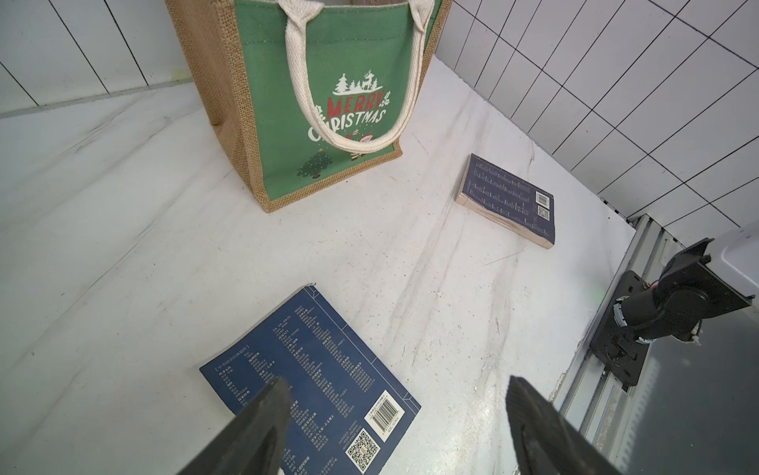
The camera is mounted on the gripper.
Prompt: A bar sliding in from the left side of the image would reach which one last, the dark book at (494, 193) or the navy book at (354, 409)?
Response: the dark book

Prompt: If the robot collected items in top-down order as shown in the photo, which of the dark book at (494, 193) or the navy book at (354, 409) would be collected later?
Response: the navy book

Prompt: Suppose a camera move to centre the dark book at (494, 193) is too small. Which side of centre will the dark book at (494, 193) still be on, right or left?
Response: right

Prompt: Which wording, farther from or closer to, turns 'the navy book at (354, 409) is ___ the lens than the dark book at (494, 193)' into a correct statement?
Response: closer to

